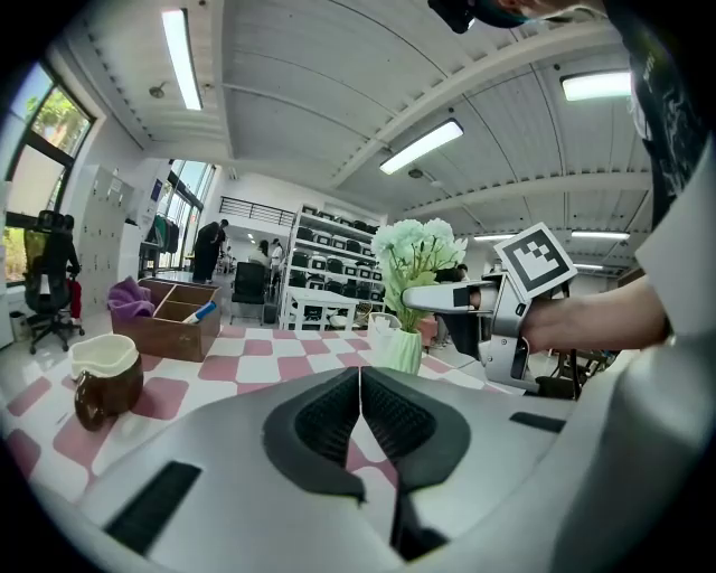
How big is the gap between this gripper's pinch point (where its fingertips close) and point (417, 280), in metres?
0.15

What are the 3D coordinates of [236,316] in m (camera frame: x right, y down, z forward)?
(-2.028, 0.511, 2.457)

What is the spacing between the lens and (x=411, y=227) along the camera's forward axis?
21.2 centimetres

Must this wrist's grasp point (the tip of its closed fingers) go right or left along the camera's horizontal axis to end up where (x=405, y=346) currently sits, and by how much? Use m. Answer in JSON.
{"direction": "right", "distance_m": 0.057}

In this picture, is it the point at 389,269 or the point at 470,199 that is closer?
the point at 389,269

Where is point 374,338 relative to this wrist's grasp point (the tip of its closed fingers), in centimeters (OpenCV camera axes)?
(3.6, 8.9, 33.1)

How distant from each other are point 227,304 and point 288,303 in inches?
68.37

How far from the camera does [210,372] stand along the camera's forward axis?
0.672 feet

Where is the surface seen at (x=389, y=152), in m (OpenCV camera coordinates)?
(0.474, -1.965, 2.092)

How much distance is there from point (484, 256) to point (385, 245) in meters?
6.07

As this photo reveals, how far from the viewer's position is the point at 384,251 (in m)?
0.24

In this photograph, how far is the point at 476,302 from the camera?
16.4cm

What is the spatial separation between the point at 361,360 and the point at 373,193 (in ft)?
12.21

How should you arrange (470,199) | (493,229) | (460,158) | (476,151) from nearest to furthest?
(476,151) < (460,158) < (470,199) < (493,229)

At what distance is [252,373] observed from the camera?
24.2 centimetres

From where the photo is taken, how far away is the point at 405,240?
0.725 feet

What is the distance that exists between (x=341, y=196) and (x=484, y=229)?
12.312 ft

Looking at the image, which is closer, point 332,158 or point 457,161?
point 457,161

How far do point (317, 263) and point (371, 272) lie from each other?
1.11 m

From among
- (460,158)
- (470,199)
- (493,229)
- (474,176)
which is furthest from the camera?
(493,229)

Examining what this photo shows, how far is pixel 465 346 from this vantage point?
0.639ft

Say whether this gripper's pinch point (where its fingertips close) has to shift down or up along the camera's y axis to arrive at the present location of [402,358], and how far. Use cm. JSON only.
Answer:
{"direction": "down", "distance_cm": 4.7}

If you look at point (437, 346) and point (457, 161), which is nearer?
point (457, 161)

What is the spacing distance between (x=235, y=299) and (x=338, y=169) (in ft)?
9.12

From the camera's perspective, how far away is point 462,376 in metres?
0.34

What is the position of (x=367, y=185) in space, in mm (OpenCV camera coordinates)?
(197, -2021, 3094)

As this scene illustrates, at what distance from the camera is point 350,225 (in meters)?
3.02
